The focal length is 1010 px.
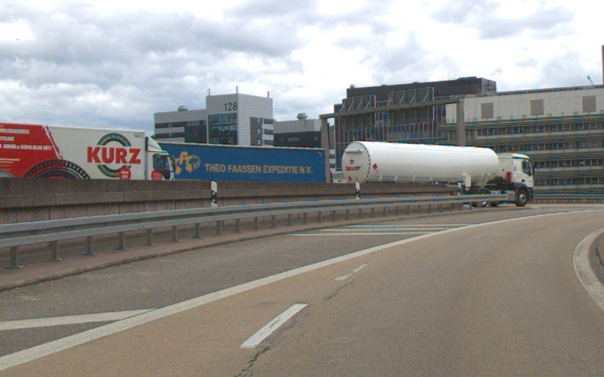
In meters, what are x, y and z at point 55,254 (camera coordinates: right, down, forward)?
(-3.93, 1.01, 16.72)

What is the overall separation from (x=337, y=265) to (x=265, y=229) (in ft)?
33.6

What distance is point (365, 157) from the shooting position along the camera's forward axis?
51.7 meters

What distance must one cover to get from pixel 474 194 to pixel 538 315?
4122 centimetres

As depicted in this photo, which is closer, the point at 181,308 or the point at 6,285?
the point at 181,308

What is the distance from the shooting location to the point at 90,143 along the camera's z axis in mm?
46469

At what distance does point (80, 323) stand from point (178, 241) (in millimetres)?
11414

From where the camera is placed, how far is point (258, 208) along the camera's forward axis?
25890mm

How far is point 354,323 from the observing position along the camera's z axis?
10.7 metres

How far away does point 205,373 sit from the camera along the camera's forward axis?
802 cm

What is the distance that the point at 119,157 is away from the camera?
155 ft

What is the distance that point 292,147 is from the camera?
67.9 m

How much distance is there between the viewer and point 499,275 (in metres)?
16.1

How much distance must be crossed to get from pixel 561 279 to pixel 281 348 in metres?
7.61

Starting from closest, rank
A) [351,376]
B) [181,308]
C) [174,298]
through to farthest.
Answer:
[351,376] → [181,308] → [174,298]

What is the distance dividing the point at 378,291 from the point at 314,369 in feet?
18.8

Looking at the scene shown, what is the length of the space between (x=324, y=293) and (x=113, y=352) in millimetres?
4832

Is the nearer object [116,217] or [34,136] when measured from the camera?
[116,217]

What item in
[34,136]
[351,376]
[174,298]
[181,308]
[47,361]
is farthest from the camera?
[34,136]

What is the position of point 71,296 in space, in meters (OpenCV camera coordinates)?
(-2.81, 1.26, 12.77)

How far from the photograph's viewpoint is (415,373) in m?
7.99

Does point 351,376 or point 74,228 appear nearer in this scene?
point 351,376

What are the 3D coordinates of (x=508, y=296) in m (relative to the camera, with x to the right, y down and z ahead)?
(2.74, 1.37, 13.19)
